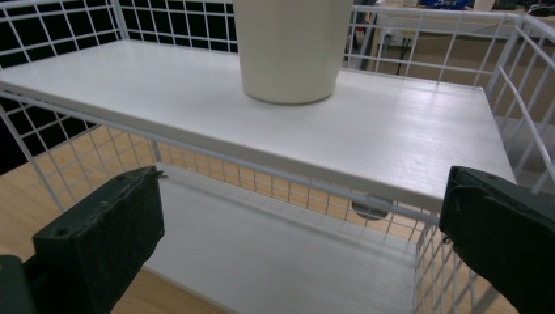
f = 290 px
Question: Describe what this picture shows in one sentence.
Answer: Two dark gripper fingers are open in front of a white wire rack with two flat shelves, and a pale, cylindrical container stands on the upper one.

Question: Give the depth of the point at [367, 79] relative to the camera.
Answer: 9.1 inches

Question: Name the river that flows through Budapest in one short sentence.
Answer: The Danube flows through Budapest.

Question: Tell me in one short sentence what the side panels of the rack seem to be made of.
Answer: They seem to be made of white-coated metal wire.

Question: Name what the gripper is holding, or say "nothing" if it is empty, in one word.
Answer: Nothing

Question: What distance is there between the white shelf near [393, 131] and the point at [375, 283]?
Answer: 7.5 inches

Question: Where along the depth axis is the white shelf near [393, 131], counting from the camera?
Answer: 6.3 inches

